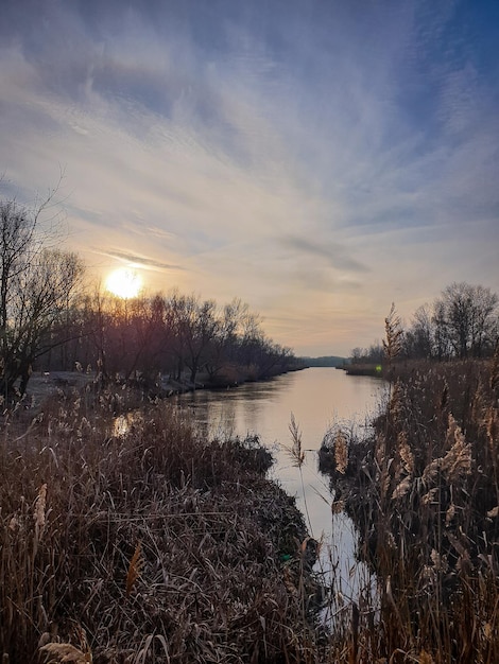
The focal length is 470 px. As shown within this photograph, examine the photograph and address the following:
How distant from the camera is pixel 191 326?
146 ft

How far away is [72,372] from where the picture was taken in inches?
1022

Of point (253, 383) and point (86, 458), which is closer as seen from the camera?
point (86, 458)

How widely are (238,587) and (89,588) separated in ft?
4.93

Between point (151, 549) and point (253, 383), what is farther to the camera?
point (253, 383)

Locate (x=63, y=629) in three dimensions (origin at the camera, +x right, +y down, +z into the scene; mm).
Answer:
(-1174, 1877, 2961)

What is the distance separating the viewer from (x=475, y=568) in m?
3.22

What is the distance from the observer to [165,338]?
3294cm

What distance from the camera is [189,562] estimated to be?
4.68m

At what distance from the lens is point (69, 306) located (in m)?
18.0

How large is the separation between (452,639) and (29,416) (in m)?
10.2

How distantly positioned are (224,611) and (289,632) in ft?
1.90

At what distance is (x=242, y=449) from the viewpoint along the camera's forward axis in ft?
33.5

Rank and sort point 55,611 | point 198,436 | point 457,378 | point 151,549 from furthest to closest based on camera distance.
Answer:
point 457,378 > point 198,436 > point 151,549 > point 55,611

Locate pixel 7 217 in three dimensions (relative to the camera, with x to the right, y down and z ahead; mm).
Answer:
(-7711, -3644, 15000)

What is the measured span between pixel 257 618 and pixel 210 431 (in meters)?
6.97

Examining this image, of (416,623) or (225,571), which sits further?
(225,571)

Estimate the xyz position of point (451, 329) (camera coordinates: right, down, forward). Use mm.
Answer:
(20823, -273, 48375)

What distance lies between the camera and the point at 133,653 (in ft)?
9.30

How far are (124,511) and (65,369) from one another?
1249 inches

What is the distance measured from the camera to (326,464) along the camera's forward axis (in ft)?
39.6

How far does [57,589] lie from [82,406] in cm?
647

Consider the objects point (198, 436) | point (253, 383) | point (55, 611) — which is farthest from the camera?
point (253, 383)
